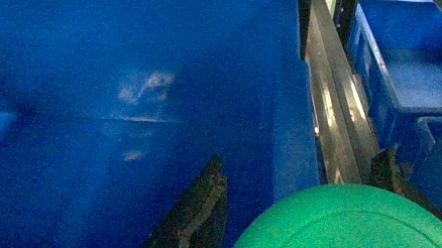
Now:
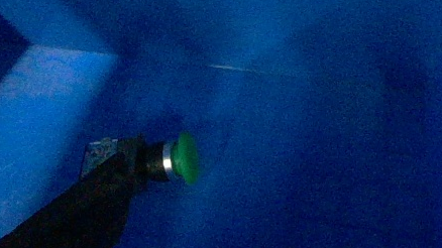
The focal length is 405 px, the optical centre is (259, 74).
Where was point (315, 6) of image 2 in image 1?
[172, 64]
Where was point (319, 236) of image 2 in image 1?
hidden
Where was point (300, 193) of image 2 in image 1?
[162, 204]
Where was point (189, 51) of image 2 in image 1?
[80, 106]
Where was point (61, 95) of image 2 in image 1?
out of view
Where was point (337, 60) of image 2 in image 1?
[196, 107]
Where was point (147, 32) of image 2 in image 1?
[45, 91]
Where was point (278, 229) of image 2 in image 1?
[142, 232]
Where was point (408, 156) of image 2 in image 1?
[245, 172]
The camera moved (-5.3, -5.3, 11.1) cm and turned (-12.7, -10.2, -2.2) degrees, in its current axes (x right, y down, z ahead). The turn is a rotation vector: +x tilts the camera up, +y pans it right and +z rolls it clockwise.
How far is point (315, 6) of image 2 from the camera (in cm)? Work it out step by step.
Same point in image 1: (172, 64)
Lens distortion: small
With the camera's turn undone = (172, 64) rotated by (12.7, 10.2, 2.2) degrees = (246, -29)
Shift in x = 246 − 315 = -69 px
Pixels from centre = 246 − 259 = -13 px
Depth = (focal length × move right − pixels from centre × move ahead) ÷ shift = (405 × (-5.3) − (-13) × 11.1) ÷ (-69) = (-2146.5 − (-144.3)) ÷ (-69) = -2002.2 ÷ (-69) = 29.0 cm
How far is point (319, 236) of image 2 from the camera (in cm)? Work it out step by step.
Same point in image 1: hidden, so can't triangulate
Estimated depth ≈ 26.9 cm
